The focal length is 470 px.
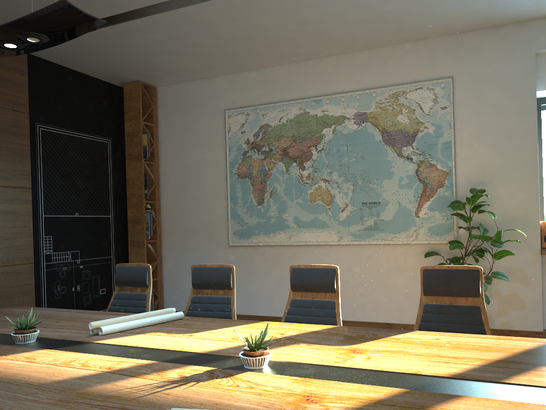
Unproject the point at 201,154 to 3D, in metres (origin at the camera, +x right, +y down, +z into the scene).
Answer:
(-1.11, -1.13, 7.34)

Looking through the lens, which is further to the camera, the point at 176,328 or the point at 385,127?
the point at 385,127

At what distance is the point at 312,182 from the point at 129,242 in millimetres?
3021

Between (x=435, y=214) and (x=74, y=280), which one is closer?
(x=435, y=214)

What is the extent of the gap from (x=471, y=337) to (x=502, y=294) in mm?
3549

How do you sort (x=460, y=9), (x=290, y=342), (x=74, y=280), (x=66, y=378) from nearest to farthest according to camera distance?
(x=66, y=378) → (x=290, y=342) → (x=460, y=9) → (x=74, y=280)

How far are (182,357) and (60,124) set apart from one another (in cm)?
524

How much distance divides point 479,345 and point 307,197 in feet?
14.5

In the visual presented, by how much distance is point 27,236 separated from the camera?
19.2 feet

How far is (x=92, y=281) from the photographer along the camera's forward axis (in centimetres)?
692

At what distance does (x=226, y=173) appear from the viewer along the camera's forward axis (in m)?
7.13

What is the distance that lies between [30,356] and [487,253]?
4649mm

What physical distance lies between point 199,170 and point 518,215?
176 inches

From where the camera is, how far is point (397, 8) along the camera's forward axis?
5.07 m

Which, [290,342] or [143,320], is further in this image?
[143,320]

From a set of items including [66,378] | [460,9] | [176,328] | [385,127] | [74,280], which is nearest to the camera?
[66,378]

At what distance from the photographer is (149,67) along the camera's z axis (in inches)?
264

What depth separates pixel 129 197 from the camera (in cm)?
736

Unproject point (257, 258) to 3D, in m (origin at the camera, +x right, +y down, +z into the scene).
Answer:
(-0.22, 0.47, 6.97)

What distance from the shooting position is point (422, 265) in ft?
19.8

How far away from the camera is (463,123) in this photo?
5.80 meters

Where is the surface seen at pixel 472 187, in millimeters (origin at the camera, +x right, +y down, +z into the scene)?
(2433, -485, 5770)

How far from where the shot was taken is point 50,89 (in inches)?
249
